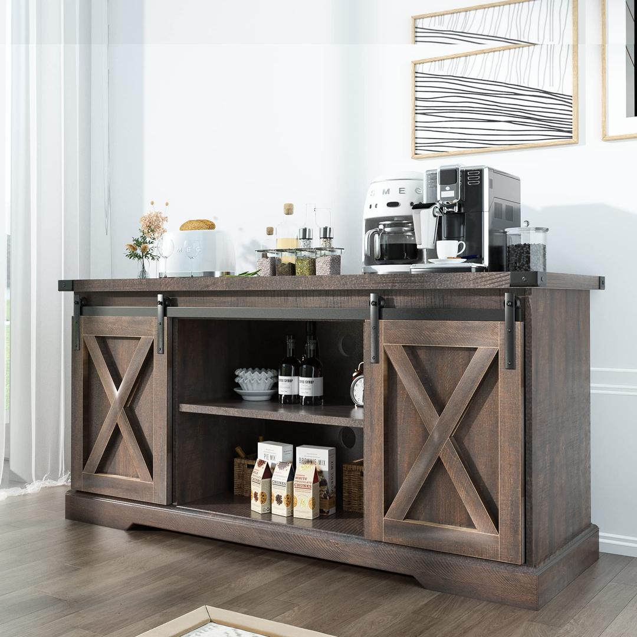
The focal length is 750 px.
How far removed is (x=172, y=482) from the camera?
110 inches

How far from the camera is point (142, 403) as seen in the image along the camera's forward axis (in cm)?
286

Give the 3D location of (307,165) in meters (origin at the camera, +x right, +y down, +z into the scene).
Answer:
(-0.05, -0.67, 3.28)

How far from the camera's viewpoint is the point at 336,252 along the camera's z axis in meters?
2.93

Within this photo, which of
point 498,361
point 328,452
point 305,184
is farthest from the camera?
point 305,184

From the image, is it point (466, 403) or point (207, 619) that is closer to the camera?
point (207, 619)

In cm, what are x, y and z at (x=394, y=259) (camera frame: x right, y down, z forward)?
(26, -20, 253)

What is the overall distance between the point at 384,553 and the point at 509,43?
6.29 ft

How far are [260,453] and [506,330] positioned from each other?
117 cm

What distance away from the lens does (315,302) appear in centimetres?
248

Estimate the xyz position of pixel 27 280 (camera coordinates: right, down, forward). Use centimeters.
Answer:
(-137, -18, 352)

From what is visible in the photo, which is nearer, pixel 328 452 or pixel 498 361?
pixel 498 361

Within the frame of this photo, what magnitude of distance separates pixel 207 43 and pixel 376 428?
218 centimetres

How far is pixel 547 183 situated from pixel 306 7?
4.44 ft

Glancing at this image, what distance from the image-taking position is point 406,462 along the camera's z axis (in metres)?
2.33

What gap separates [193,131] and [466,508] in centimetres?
228

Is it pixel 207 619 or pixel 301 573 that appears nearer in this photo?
pixel 207 619

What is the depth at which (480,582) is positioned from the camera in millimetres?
2189

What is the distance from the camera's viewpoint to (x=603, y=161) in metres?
2.67

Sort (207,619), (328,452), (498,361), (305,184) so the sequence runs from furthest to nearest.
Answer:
(305,184) > (328,452) > (498,361) > (207,619)

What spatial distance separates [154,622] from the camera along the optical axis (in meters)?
2.03

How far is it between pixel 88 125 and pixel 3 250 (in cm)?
88

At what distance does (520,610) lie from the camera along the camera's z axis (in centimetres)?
212
